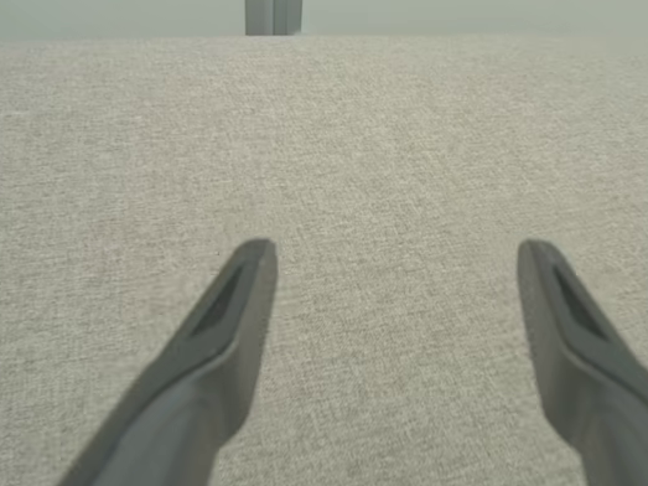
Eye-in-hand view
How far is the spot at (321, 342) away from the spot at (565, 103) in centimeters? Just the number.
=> 23.5
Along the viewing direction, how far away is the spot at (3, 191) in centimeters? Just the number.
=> 24.5
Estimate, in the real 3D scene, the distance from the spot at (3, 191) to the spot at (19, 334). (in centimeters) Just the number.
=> 7.6
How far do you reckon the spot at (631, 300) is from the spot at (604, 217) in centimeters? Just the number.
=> 5.1
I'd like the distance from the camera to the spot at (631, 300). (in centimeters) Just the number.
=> 22.2
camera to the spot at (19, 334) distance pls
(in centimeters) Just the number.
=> 19.5
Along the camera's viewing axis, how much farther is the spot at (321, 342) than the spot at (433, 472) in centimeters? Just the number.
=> 2.9
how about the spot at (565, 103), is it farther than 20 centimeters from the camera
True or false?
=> true
